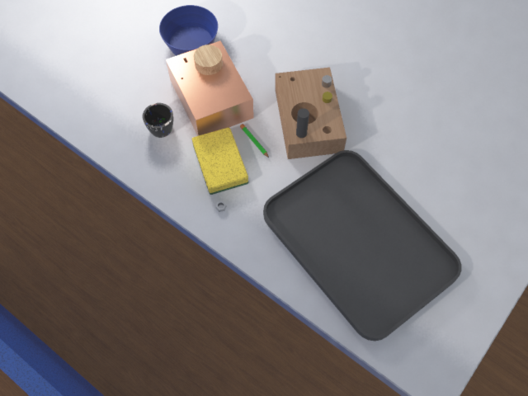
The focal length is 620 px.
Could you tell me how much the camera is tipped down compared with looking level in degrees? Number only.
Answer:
63
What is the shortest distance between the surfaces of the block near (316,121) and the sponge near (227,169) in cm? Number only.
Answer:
8.2
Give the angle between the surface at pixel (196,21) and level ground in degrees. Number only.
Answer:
71
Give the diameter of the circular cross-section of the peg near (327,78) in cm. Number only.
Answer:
1.7
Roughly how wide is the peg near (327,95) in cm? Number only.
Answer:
1.7
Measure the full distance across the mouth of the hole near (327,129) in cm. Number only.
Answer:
1.6
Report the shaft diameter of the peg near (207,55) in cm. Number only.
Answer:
5.2
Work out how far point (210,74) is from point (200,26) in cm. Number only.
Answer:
17.3
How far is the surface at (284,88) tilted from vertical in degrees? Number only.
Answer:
90
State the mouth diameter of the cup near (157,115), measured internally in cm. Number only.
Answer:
4.8
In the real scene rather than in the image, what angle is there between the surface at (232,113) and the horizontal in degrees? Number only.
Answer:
90
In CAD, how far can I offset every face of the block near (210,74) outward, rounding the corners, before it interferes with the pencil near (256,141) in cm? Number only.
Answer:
0.7
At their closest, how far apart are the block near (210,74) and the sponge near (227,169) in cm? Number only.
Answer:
0.8
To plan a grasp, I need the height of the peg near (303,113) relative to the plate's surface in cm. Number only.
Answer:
6.1
